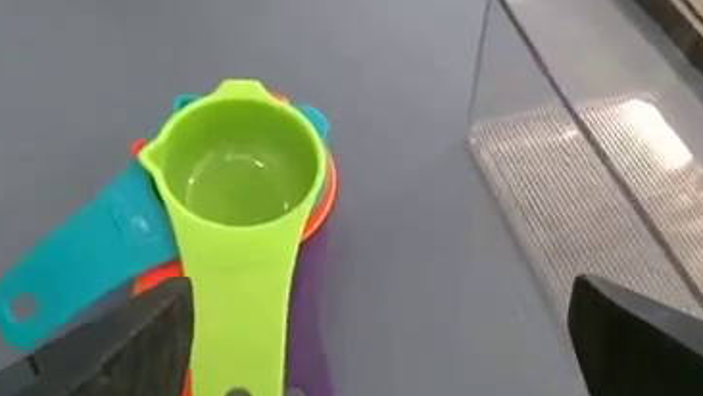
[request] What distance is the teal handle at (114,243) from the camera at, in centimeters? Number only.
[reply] 22.6
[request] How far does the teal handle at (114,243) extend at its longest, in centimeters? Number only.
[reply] 7.2
